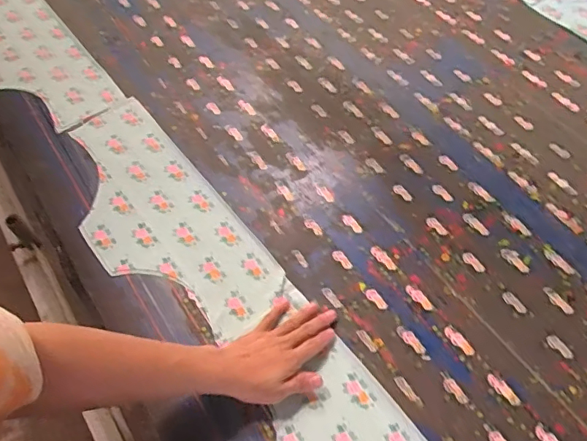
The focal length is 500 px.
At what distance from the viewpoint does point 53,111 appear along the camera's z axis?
2.948 ft

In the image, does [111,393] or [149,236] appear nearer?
[111,393]

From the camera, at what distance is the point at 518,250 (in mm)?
728

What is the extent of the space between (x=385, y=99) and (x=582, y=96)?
0.364 m

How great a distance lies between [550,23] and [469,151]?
421mm

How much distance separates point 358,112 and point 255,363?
494mm

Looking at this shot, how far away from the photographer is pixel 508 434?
23.41 inches

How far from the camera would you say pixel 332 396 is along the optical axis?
0.617 m

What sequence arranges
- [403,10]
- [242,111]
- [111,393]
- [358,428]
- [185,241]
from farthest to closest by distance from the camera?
[403,10] → [242,111] → [185,241] → [358,428] → [111,393]

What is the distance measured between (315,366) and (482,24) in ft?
2.642

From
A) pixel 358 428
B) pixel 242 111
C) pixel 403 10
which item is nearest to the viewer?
pixel 358 428

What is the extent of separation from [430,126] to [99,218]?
57.0cm

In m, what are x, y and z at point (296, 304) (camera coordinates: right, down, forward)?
(0.005, 0.115, 0.682)

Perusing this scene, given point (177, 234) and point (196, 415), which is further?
point (177, 234)

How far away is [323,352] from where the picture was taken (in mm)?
639

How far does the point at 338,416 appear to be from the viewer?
1.986 feet

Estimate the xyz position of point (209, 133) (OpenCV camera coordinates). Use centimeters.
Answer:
(-14.7, -15.1, 86.4)

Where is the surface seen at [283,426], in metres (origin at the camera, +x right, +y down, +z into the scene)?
(-0.012, 0.249, 0.601)

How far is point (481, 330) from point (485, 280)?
78 millimetres

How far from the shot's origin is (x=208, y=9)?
105.3 centimetres

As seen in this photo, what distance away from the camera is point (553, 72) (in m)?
0.943

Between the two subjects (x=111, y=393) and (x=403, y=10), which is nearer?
(x=111, y=393)

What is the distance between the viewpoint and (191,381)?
1.788 ft
